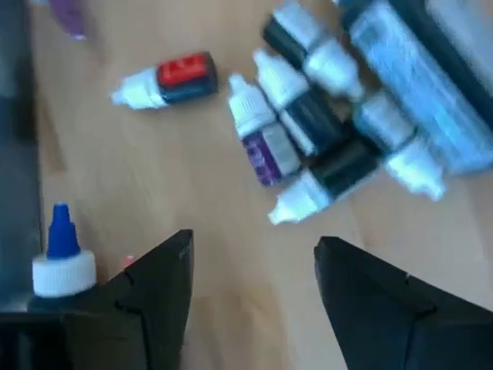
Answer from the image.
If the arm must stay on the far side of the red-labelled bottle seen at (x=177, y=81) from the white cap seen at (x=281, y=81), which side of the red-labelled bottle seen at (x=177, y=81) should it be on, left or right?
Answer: left
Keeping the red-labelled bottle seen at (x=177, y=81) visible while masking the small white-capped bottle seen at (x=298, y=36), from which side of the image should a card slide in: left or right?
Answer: right
